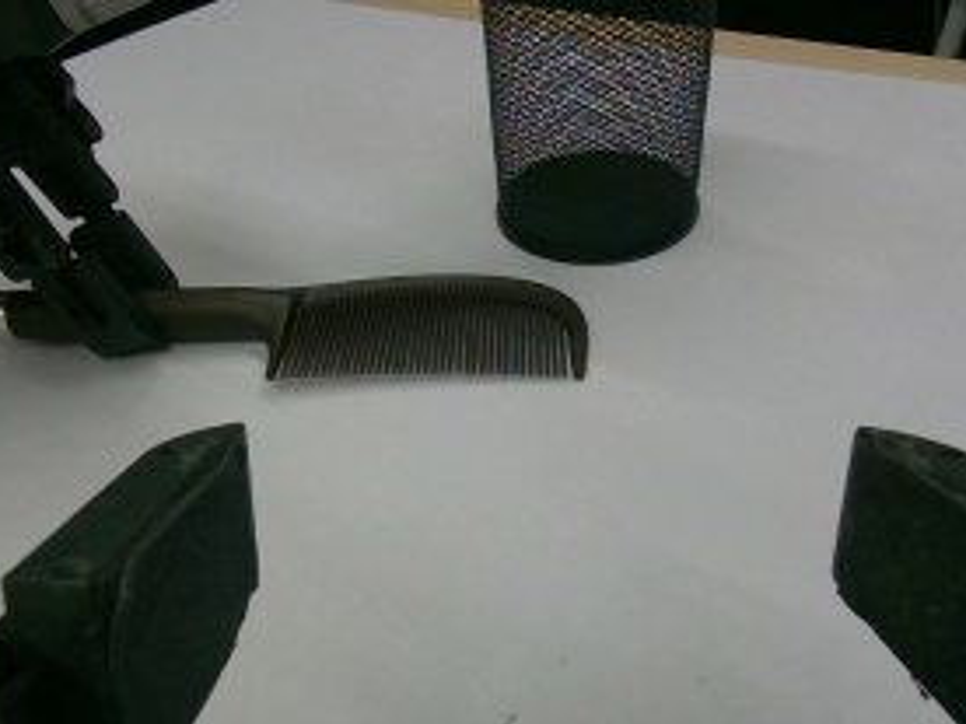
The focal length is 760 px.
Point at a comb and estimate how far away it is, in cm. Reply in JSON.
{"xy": [432, 323], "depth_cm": 27.1}
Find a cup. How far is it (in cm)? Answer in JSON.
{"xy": [600, 61], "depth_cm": 23.8}
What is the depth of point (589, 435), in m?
0.23
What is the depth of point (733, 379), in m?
0.24
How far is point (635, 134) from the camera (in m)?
0.26
